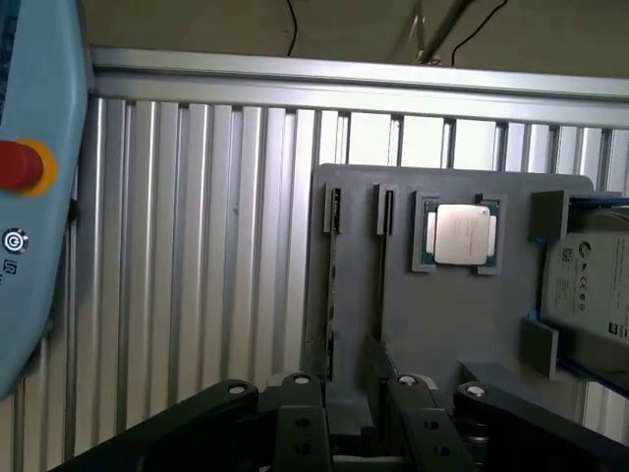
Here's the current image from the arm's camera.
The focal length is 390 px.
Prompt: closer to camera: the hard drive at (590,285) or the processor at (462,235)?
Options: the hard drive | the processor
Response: the hard drive

